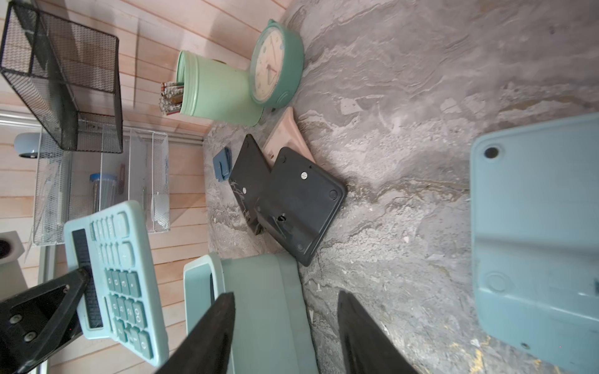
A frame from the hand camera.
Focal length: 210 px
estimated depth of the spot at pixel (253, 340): 26 centimeters.
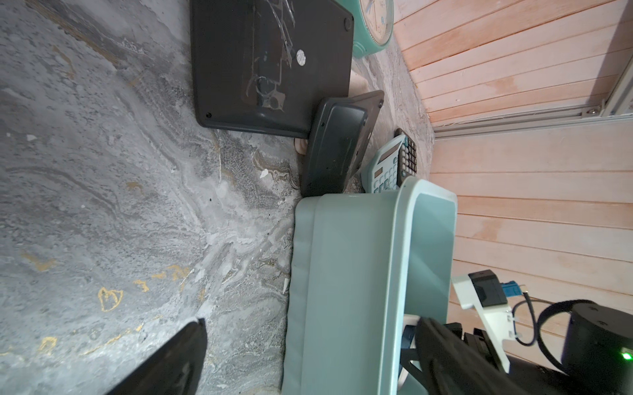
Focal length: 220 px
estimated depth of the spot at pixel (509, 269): 58 centimeters.
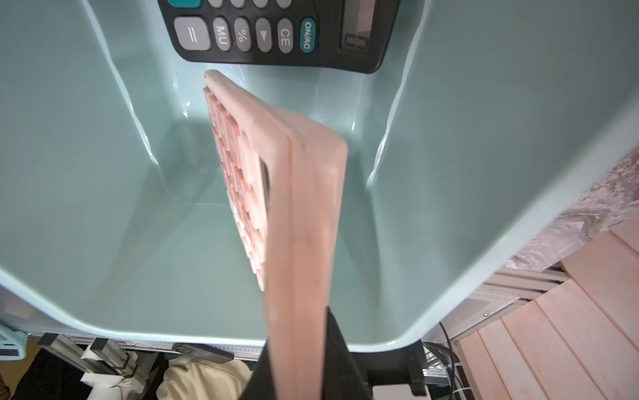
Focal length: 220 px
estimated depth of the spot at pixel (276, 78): 18 centimeters.
